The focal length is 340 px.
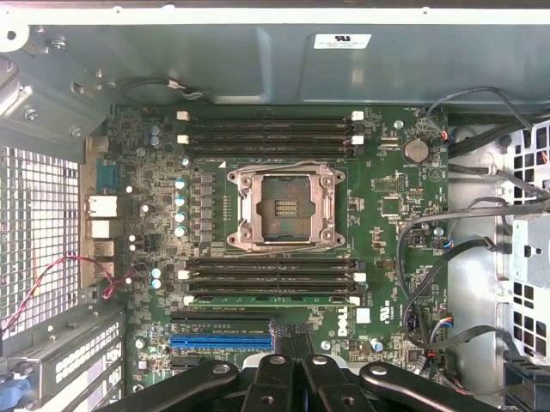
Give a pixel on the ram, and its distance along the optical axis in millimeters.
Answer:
(271, 299), 287 millimeters

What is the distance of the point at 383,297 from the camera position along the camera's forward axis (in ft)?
0.984

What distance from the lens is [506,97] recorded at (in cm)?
27.5

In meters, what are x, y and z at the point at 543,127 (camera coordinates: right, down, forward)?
(0.226, -0.069, 0.280)

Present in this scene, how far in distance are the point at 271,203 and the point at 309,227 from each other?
39 millimetres

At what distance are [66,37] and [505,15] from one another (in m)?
0.222

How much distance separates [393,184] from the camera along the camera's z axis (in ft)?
0.987

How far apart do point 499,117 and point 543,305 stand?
16.9 centimetres

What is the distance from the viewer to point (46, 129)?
210mm

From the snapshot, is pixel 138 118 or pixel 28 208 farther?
pixel 138 118

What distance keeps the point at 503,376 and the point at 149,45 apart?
0.390 meters

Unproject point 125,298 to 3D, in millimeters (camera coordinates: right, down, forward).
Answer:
(-134, 80, 303)

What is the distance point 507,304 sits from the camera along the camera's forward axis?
30.8 centimetres

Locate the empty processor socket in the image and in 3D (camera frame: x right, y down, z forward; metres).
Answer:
(284, 206), at (0.009, -0.003, 0.299)

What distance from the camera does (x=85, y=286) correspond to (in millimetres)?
272

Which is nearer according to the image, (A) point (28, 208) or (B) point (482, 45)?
(B) point (482, 45)

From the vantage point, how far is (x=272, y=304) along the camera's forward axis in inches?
10.70

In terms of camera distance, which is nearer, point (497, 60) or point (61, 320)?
point (497, 60)

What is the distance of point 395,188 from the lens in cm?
30.1
